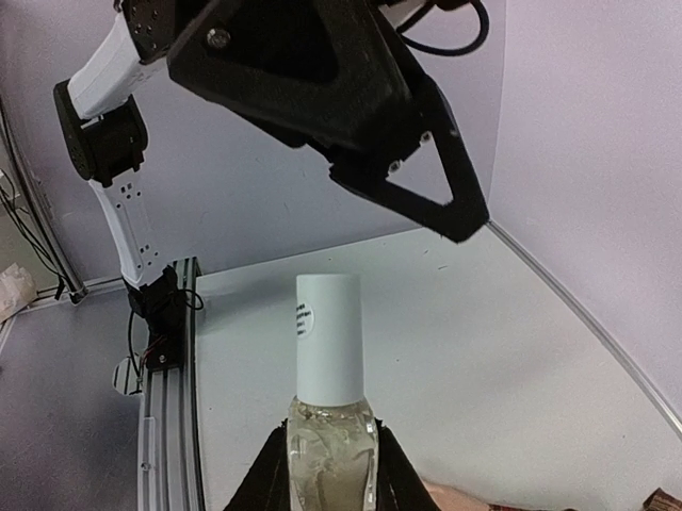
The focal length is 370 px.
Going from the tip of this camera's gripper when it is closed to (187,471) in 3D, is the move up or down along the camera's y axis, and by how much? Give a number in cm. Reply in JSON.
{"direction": "down", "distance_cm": 24.5}

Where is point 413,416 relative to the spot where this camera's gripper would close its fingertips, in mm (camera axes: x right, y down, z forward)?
(114, 180, 393)

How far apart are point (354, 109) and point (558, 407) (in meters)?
0.58

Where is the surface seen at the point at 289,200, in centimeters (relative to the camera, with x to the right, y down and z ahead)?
(-9.3, -11.7, 76.9)

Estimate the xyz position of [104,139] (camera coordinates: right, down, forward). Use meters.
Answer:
(-0.266, -0.135, 0.356)

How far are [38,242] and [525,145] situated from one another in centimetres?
110.8

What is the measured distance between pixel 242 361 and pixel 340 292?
0.56m

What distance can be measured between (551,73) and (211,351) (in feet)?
2.75

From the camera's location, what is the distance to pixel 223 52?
0.310 ft

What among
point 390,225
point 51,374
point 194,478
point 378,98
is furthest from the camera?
point 390,225

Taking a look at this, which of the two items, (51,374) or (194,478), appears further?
(51,374)

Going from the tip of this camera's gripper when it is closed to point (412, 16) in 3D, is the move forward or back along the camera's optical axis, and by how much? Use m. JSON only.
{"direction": "forward", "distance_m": 0.040}

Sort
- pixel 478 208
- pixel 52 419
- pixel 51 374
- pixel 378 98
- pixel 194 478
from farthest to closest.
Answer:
1. pixel 51 374
2. pixel 52 419
3. pixel 194 478
4. pixel 478 208
5. pixel 378 98

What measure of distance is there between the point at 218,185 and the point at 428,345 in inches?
19.71

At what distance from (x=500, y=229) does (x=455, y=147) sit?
83.1 cm

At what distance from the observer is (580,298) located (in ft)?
2.11

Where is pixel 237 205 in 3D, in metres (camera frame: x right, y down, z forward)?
(-0.200, -0.104, 0.741)

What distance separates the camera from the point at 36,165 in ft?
1.83

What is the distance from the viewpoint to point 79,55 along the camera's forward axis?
0.48 meters

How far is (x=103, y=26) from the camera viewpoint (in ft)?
1.53

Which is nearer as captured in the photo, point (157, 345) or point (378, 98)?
point (378, 98)

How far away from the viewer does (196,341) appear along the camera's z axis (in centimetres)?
62.7

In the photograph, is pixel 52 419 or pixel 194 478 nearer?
pixel 194 478

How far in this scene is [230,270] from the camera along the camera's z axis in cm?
79.0

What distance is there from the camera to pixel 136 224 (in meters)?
0.46

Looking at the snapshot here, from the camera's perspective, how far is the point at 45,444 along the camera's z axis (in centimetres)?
42.8

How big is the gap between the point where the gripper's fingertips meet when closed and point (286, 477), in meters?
0.02
